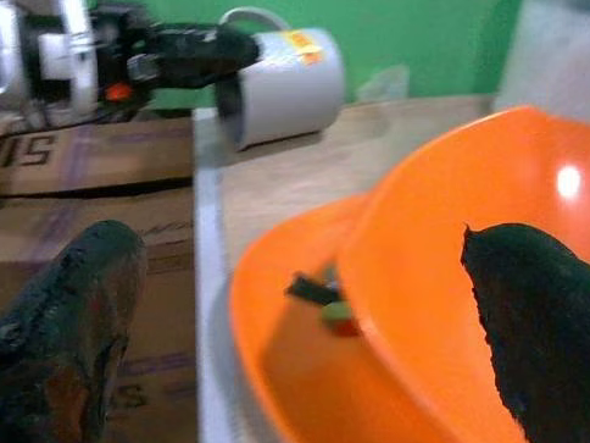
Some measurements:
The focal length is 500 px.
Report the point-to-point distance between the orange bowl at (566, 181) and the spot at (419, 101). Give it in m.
around 0.203 m
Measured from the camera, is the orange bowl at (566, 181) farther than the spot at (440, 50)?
no
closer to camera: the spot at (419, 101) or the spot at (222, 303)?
the spot at (222, 303)
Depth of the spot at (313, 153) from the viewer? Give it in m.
around 0.361 m
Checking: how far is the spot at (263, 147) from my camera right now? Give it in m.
around 0.369 m
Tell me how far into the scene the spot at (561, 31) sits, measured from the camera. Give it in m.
around 0.311 m
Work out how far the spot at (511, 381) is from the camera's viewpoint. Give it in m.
around 0.087 m
